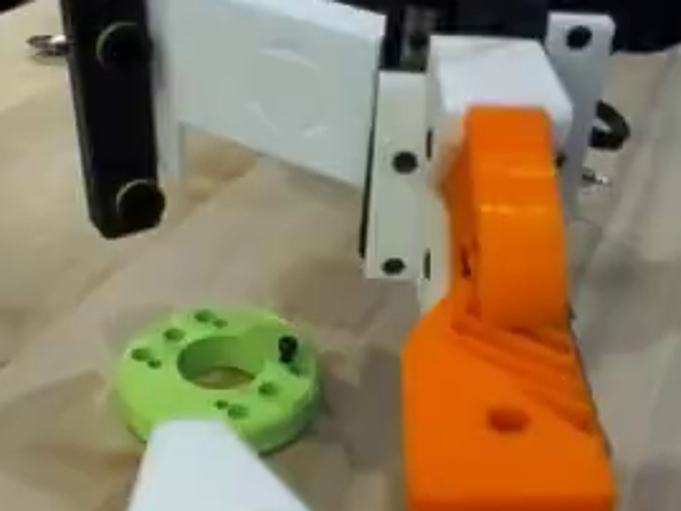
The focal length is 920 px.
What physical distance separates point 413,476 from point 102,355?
301mm

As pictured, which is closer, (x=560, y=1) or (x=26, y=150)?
(x=560, y=1)

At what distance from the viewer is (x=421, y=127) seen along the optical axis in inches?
11.14

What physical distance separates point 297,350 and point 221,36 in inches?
5.90

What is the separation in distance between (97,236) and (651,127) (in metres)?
0.427

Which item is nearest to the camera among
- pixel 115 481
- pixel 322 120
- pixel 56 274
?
pixel 322 120

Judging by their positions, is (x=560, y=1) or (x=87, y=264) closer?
(x=560, y=1)

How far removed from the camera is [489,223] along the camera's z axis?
0.204m

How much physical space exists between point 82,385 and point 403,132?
0.704 ft

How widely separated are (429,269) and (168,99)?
134 millimetres

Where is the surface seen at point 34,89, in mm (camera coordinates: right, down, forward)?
(-222, -119, 694)

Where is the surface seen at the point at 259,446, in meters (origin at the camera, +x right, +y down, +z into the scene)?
(-0.033, 0.079, 0.380)

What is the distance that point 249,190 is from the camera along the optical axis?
22.96 inches

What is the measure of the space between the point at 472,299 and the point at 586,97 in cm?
10.1

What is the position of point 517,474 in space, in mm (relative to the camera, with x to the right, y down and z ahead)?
(33, 40, 166)

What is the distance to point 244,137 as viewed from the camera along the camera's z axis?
1.123ft

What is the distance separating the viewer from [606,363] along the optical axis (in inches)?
17.96

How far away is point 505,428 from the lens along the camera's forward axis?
183mm

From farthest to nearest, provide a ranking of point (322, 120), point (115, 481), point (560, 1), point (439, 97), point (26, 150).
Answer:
point (26, 150) > point (115, 481) > point (322, 120) > point (560, 1) > point (439, 97)

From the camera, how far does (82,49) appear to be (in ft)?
1.119

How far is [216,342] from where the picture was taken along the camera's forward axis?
424 mm

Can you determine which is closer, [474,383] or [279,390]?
[474,383]

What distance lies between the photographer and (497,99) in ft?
0.745
